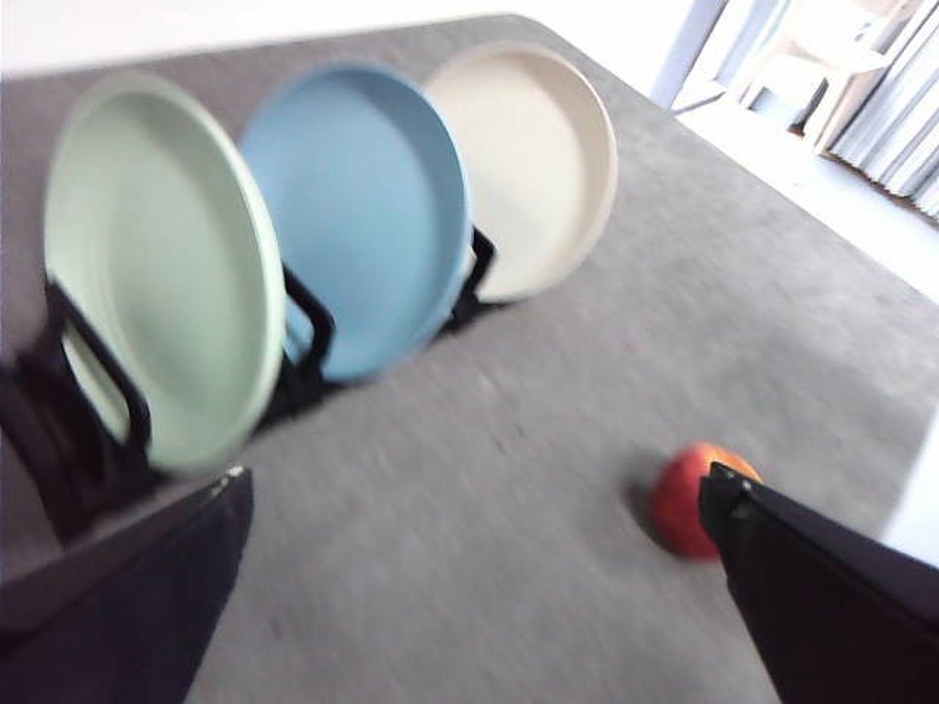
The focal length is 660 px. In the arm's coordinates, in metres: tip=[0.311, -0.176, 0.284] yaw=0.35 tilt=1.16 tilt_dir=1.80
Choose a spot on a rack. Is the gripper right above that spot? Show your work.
Rack: pixel (74, 426)
Spot straight below the gripper: below the picture
Error right in the picture ≈ -0.178 m
Error up in the picture ≈ 0.171 m
Picture right, in the arm's axes = (cos(yaw), sin(yaw)) = (cos(0.35), sin(0.35)) = (0.939, 0.343)
Picture up, in the arm's axes = (-sin(yaw), cos(yaw)) = (-0.343, 0.939)
Move = error right * picture right + error up * picture up = -0.178 * (0.939, 0.343) + 0.171 * (-0.343, 0.939) = (-0.226, 0.100) m
Target = tip + move = (0.311, -0.176) + (-0.226, 0.100) = (0.085, -0.076) m
Distance to move = sqrt((-0.226)^2 + 0.100^2) = 0.247 m
Lined up (within 0.02 m)? 0.247 >= 0.02, so no
